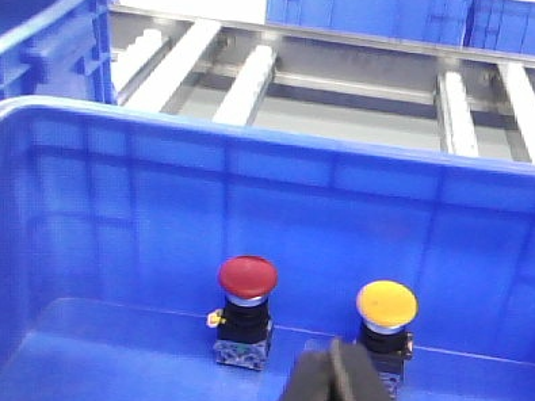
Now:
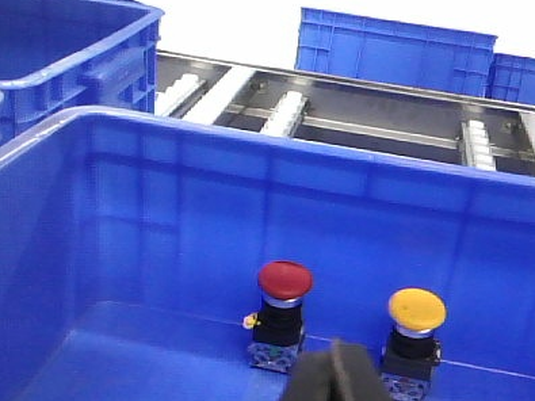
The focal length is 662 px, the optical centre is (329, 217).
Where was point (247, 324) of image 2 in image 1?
[211, 322]
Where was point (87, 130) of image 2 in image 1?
[26, 124]
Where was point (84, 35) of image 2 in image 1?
[30, 0]
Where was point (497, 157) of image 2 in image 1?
[474, 112]
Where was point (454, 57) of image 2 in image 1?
[431, 1]
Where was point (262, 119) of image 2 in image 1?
[230, 79]
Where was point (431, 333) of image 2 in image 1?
[402, 328]
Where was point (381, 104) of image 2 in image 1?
[354, 58]
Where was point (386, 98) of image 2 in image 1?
[360, 51]
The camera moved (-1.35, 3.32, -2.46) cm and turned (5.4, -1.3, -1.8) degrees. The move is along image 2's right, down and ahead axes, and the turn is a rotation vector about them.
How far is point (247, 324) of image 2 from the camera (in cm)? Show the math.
Same point in image 1: (211, 322)
Lens distortion: small
With the camera's turn undone = (211, 322) rotated by (-5.4, 1.3, 1.8) degrees = (220, 383)
Disparity in y = 383 - 324 = 59 px
Pixels from centre = 383 - 217 = 166 px
Depth = (focal length * move down - pixels from centre * move ahead) / disparity = (662 * 3.32 - 166 * (-2.46)) / 59 = (2197.84 - (-408.36)) / 59 = 2606.2 / 59 = 44.2 cm
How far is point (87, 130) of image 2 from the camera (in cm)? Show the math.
Same point in image 1: (26, 124)
Lens distortion: small
With the camera's turn undone = (26, 124) rotated by (-5.4, 1.3, 1.8) degrees = (49, 179)
Disparity in y = 179 - 130 = 49 px
Pixels from centre = 179 - 217 = -38 px
Depth = (focal length * move down - pixels from centre * move ahead) / disparity = (662 * 3.32 - (-38) * (-2.46)) / 49 = (2197.84 - 93.48) / 49 = 2104.36 / 49 = 42.9 cm
